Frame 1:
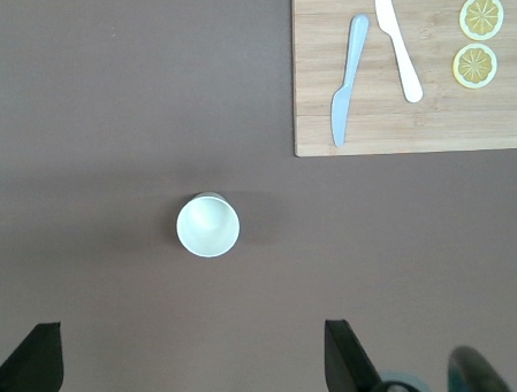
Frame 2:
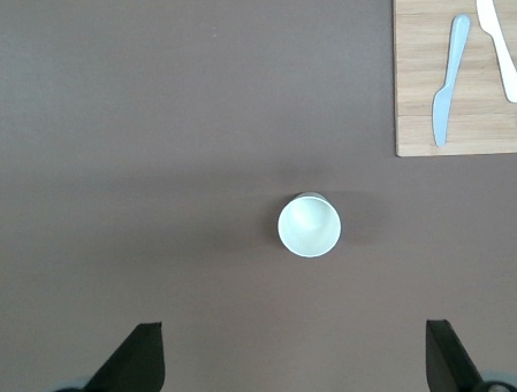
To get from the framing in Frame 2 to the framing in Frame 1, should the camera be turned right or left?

right

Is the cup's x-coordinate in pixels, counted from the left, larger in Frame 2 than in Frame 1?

yes

